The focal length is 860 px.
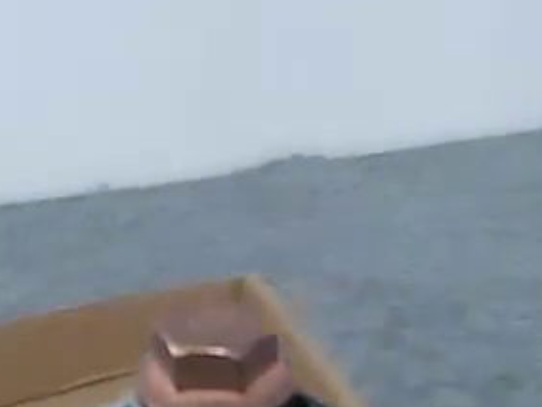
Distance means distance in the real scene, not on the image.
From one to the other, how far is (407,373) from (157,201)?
0.475ft

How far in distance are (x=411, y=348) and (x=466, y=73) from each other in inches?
7.98

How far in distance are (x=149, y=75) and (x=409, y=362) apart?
18.3 cm

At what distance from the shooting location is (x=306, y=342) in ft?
0.974

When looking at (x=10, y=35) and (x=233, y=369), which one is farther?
(x=10, y=35)

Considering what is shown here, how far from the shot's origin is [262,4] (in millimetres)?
410

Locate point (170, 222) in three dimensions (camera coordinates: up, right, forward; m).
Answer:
(-0.009, -0.044, 0.383)

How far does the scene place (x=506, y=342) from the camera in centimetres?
33.5

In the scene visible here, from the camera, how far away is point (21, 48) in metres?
0.378

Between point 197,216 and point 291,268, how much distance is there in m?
0.053

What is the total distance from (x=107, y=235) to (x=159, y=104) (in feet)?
0.257

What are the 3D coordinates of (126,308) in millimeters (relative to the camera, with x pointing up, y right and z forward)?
(-36, -50, 295)

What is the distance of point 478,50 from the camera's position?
47.1 centimetres

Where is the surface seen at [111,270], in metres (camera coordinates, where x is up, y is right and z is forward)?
(-0.027, -0.065, 0.353)

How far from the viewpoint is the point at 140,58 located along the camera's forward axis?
40.3cm

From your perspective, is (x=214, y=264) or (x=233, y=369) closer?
(x=233, y=369)

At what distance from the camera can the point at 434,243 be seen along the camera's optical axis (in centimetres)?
38.3

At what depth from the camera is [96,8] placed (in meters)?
0.382

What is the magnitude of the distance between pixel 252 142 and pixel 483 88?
13.9cm

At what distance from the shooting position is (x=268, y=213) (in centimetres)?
39.3
